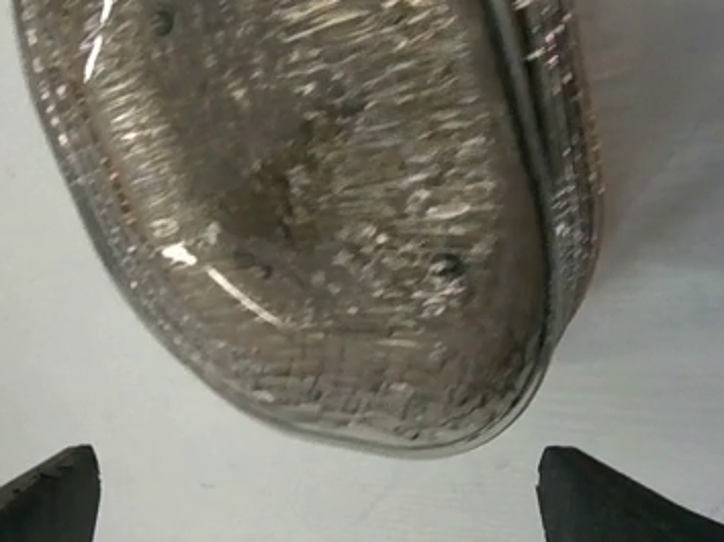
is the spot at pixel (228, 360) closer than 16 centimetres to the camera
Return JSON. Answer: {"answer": false}
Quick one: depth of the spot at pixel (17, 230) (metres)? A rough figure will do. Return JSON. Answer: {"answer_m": 0.31}
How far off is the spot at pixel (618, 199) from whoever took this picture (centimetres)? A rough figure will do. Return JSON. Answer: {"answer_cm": 17}
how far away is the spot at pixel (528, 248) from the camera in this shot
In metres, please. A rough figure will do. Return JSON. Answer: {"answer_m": 0.16}
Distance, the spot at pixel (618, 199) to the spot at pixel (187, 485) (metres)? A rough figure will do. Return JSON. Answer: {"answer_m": 0.23}
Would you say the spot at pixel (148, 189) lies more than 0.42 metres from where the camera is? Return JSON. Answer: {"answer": false}
